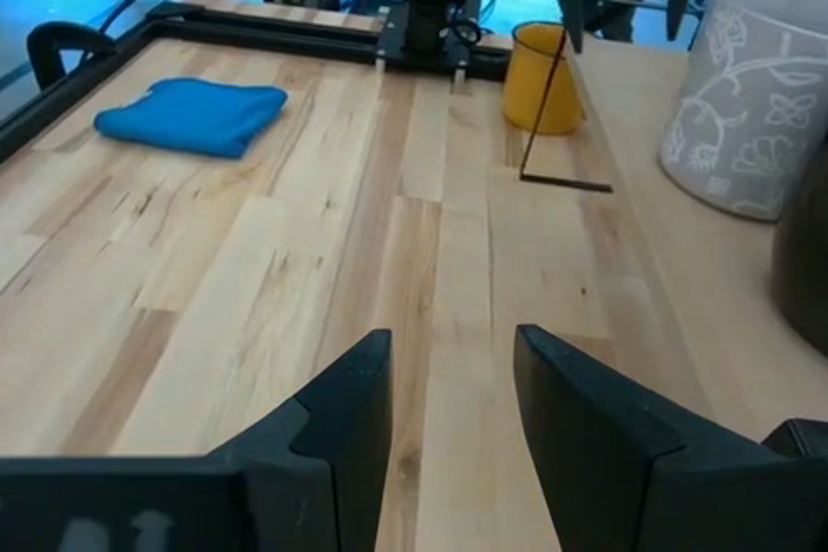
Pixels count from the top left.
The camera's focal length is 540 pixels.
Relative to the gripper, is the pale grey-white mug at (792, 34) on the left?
No
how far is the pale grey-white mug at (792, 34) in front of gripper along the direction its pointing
15.9 centimetres
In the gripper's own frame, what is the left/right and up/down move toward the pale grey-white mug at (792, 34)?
Right by 16.1 centimetres; up by 6.7 centimetres
